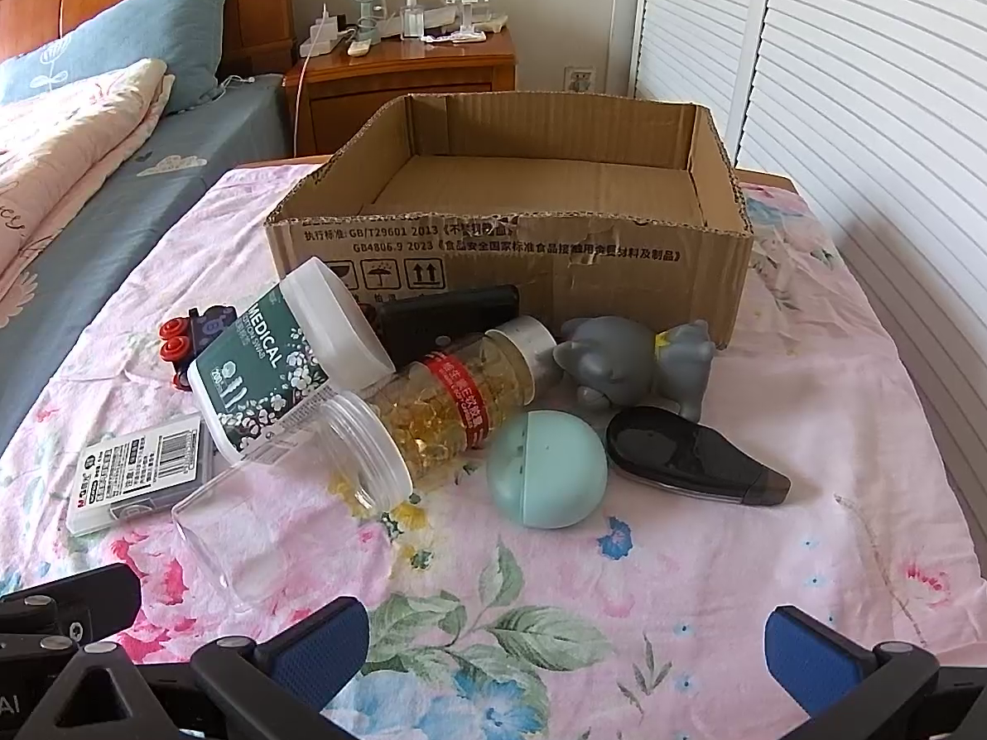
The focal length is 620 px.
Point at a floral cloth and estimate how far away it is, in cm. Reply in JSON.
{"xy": [605, 641], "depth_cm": 22.5}
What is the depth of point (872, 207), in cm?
53.3
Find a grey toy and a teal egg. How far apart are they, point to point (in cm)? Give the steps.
Grey toy: pixel (619, 361), depth ≈ 27.4 cm
Teal egg: pixel (546, 458), depth ≈ 25.6 cm
Offset in the image plane ≈ 5.5 cm
Depth offset = 27.4 − 25.6 = 1.8 cm
Total distance = √(offset in the image plane² + depth offset²) = √(5.5² + 1.8²) = 5.8 cm
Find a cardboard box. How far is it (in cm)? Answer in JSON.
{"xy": [656, 189], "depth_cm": 44.4}
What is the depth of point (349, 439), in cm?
23.1
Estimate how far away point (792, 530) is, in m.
0.259
